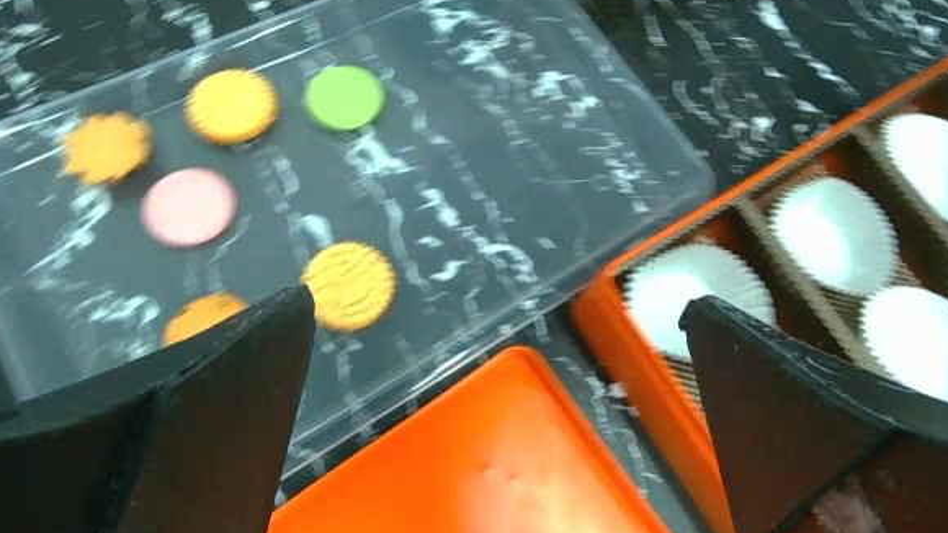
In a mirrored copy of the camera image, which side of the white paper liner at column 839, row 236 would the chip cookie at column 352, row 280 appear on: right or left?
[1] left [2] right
[2] right

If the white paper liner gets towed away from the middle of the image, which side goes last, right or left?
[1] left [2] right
[1] left

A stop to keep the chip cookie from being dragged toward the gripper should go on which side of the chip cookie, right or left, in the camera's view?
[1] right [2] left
[1] right

